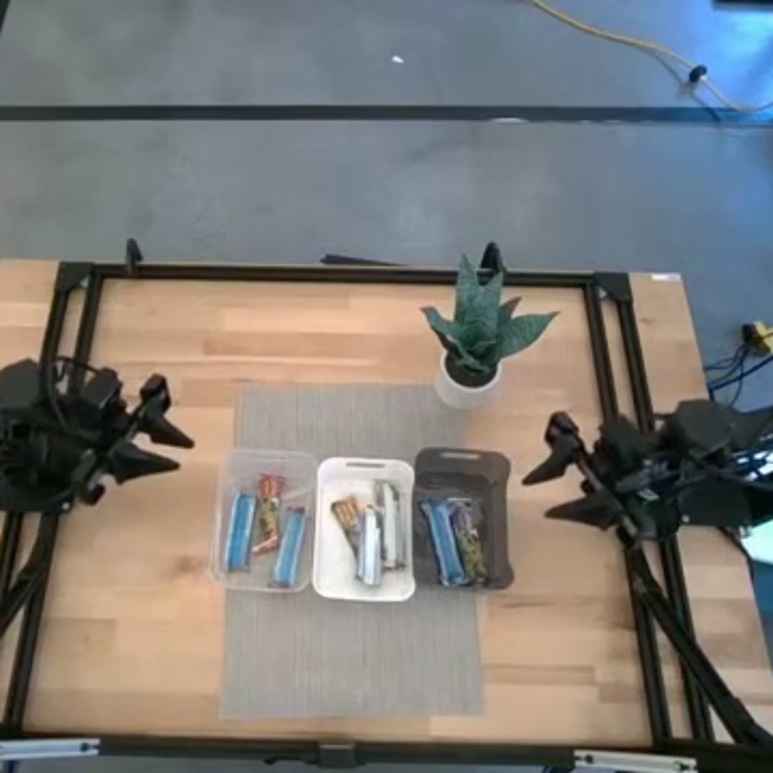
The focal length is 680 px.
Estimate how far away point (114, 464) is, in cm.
79.2
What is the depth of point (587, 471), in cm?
83.4
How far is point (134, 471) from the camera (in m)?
0.81
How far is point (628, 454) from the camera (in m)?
0.77
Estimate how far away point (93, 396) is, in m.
0.78
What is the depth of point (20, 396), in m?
0.76
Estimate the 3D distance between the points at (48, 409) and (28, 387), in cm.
4.4
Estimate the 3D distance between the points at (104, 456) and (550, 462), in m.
0.53
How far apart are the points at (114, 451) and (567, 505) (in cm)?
52.7
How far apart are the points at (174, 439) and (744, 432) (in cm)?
70.3
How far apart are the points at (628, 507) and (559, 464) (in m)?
0.10
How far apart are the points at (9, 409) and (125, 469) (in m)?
0.15
